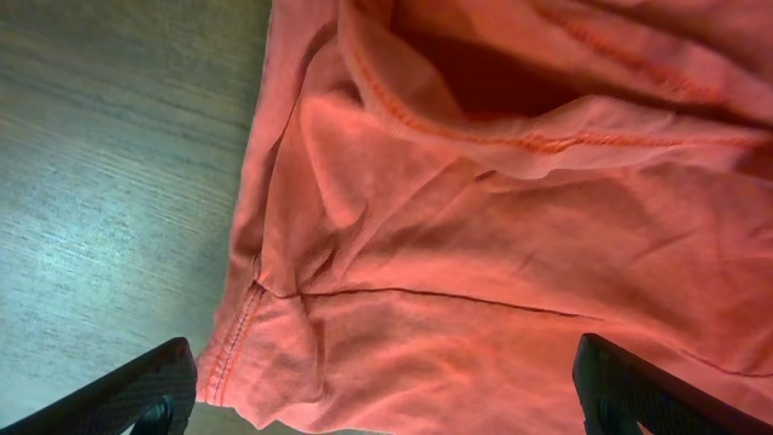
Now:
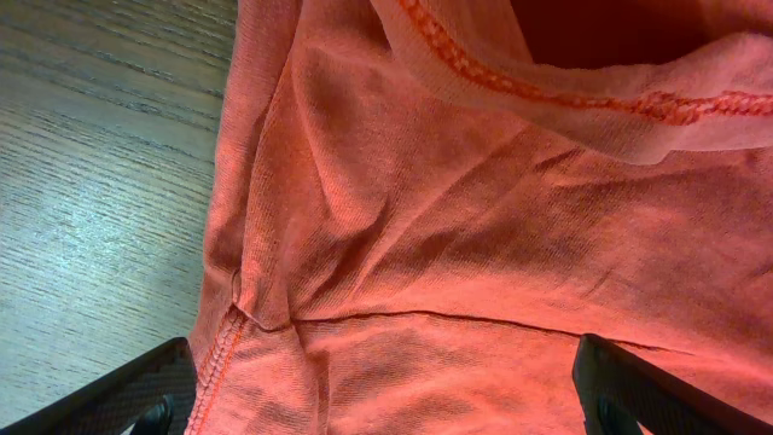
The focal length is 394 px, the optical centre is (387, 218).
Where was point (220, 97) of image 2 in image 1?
[245, 128]
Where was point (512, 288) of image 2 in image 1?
[461, 269]
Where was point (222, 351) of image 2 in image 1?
[246, 315]
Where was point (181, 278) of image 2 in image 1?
[211, 265]
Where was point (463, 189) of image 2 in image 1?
[423, 195]
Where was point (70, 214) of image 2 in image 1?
[125, 215]
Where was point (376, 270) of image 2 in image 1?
[359, 255]
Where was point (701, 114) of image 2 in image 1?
[566, 146]
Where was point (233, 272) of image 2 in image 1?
[253, 258]
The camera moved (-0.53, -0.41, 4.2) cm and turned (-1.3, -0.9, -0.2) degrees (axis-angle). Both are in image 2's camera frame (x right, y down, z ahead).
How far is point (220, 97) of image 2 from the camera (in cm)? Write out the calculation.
Match in image 1: (245, 128)
Lens distortion: small
With the camera's turn undone = (245, 128) rotated by (1.3, 0.9, 0.2) degrees = (252, 119)
Parallax in x = 252 - 220 = 32 px
Pixels from centre = 252 - 387 = -135 px
Depth = (focal length × move right - pixels from centre × move ahead) / parallax = (394 × (-0.53) - (-135) × 4.2) / 32 = (-208.82 - (-567)) / 32 = 358.18 / 32 = 11.2 cm
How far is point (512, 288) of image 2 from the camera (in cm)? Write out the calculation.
Match in image 1: (461, 269)
Lens distortion: small
With the camera's turn undone = (461, 269) rotated by (1.3, 0.9, 0.2) degrees = (467, 260)
Parallax in x = 467 - 512 = -45 px
Pixels from centre = 467 - 387 = 80 px
Depth = (focal length × move right - pixels from centre × move ahead) / parallax = (394 × (-0.53) - 80 × 4.2) / (-45) = (-208.82 - 336) / (-45) = -544.82 / (-45) = 12.1 cm
